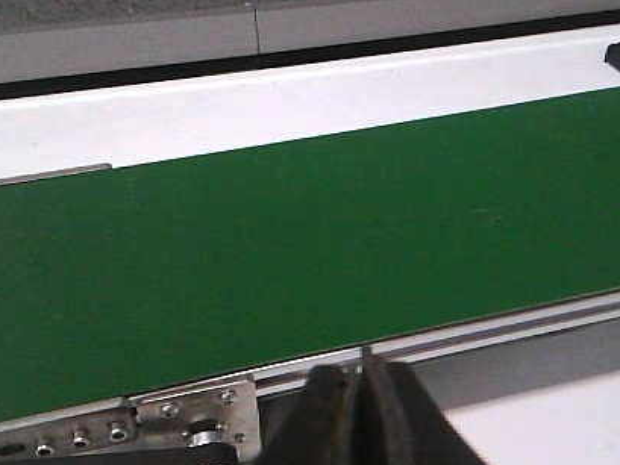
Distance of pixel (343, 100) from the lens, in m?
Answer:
0.567 m
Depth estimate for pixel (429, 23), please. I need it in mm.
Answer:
605 mm
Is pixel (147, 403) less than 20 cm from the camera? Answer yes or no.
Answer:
No
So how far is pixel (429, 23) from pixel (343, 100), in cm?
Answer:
10.8 cm
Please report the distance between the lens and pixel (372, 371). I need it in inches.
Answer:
4.6 in
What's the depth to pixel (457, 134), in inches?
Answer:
16.7 in
